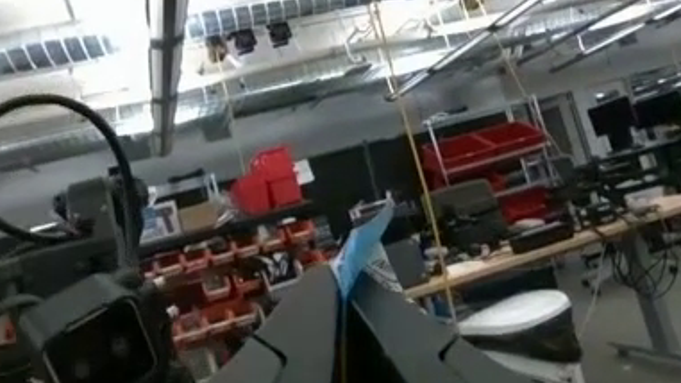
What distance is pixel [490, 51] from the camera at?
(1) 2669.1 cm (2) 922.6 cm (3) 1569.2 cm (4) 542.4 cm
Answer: 4
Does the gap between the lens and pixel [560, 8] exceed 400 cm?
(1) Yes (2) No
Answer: 1
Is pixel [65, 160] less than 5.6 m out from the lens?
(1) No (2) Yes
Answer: 2
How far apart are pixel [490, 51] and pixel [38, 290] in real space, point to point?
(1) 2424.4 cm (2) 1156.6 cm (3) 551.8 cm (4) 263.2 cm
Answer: 3
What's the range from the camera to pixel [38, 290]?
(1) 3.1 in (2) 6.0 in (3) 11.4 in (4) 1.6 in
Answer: 3
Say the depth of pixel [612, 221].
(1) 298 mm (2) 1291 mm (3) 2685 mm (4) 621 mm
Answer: 3
